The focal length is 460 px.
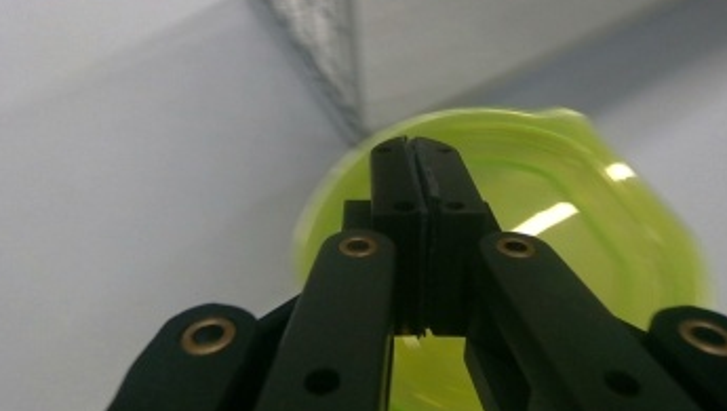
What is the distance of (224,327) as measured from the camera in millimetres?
65

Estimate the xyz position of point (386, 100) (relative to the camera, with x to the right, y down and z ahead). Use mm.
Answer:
(11, -50, 216)

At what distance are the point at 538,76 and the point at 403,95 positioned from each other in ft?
0.255

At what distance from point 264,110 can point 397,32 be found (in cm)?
8.1

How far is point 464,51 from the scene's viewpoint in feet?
0.755

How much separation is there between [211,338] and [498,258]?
0.046 meters

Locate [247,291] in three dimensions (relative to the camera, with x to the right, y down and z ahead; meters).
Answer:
(-0.046, 0.035, 0.188)

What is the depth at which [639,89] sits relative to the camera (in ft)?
0.753

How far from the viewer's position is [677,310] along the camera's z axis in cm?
6.4

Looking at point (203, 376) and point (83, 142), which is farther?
point (83, 142)

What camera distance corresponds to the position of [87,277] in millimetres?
194

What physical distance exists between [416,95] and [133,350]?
0.527ft

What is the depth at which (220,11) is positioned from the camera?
0.278 m

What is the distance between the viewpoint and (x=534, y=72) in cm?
23.4

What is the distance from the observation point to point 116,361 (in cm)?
17.7

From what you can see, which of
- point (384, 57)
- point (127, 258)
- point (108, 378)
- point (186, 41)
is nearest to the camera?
point (108, 378)

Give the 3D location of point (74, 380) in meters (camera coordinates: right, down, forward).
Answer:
(-0.106, 0.064, 0.174)

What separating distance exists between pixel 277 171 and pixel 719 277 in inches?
7.63

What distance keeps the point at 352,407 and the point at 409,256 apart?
4.0 centimetres

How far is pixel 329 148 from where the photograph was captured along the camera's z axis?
0.725 feet

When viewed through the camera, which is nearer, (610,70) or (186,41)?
(610,70)

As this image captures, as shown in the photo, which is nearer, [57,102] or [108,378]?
[108,378]

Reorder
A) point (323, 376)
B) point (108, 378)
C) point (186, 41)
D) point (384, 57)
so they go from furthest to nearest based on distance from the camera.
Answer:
point (186, 41) > point (384, 57) > point (108, 378) > point (323, 376)
